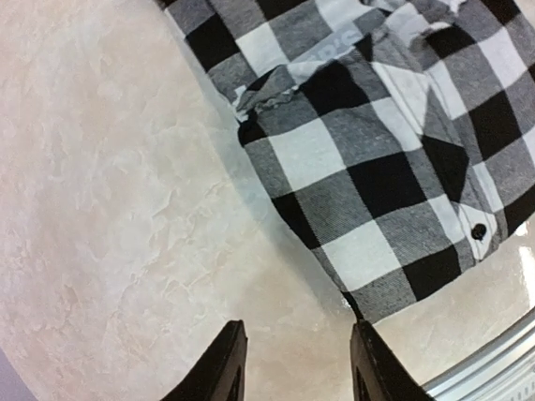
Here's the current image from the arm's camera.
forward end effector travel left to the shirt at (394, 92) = 11.7 cm
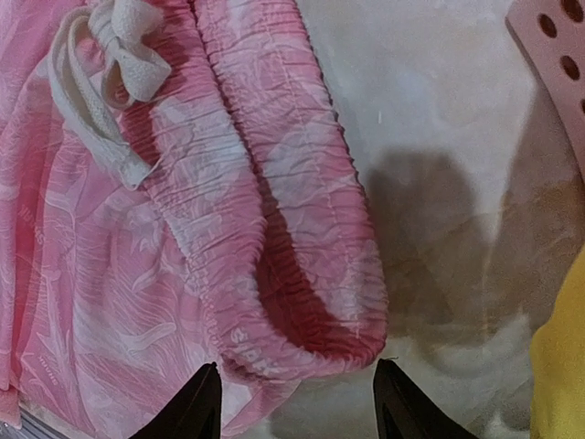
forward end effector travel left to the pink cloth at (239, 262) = 1.5 cm
